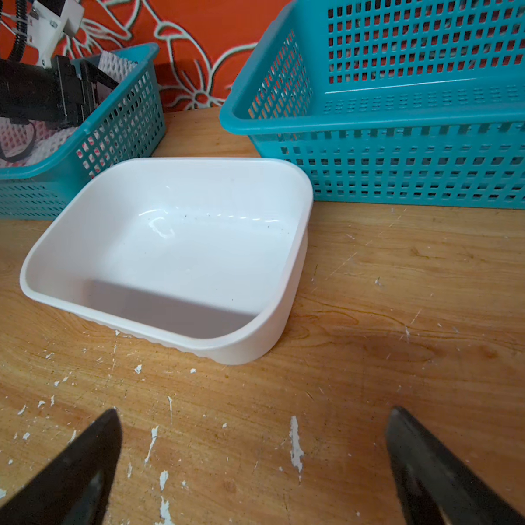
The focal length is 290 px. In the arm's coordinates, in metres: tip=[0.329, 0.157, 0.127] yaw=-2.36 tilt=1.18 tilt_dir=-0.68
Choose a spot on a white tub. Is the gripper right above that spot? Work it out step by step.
White tub: at (244, 350)
Spot straight below the gripper: (302, 471)
Gap right in the image ≈ -0.028 m
Gap up in the image ≈ 0.057 m
Image right, in the arm's axes = (cos(yaw), sin(yaw)) = (cos(-2.36), sin(-2.36)) = (-0.710, -0.704)
Image up, in the arm's axes = (-sin(yaw), cos(yaw)) = (0.704, -0.710)
Move = gap right × image right + gap up × image up = -0.028 × (-0.710, -0.704) + 0.057 × (0.704, -0.710) = (0.060, -0.021) m
New position = tip + move = (0.329, 0.157) + (0.060, -0.021) = (0.389, 0.136) m
Length of the move = √(0.060² + (-0.021)²) = 0.064 m
Lined up (within 0.02 m)? 0.064 ≥ 0.02, so no
